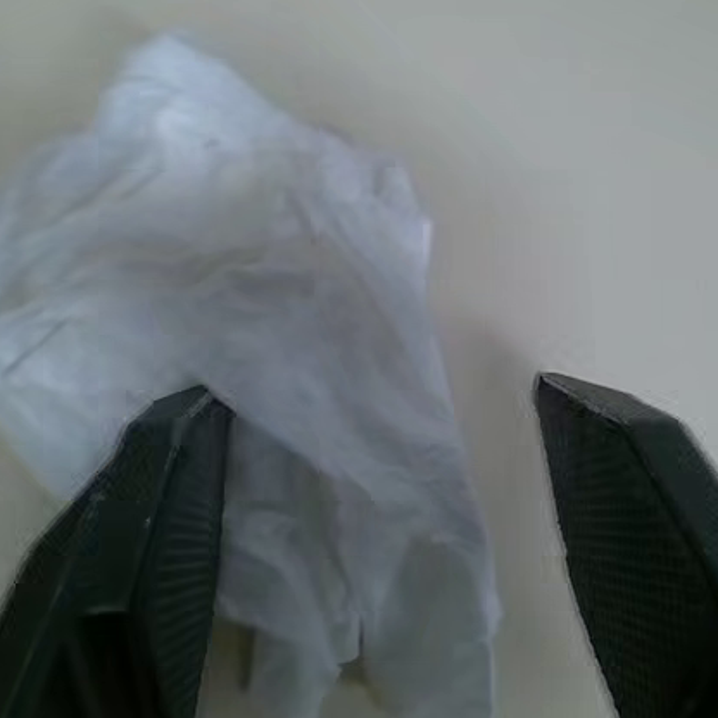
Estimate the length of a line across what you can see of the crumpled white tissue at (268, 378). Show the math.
True span ~ 9.4 cm
Edge pixels: (44, 148), (500, 615)
Apparent span = sqrt((500 - 44)**2 + (615 - 148)**2) = 653 px
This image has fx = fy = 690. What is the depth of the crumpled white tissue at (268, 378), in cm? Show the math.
Distance = focal length * true span / apparent span = 690 * 9.4 / 653 = 9.9 cm
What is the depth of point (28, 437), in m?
0.090
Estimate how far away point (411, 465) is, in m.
0.089
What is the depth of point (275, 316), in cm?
9.4
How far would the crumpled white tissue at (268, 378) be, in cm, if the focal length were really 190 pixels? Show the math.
Distance = focal length * true span / apparent span = 190 * 9.4 / 653 = 2.7 cm
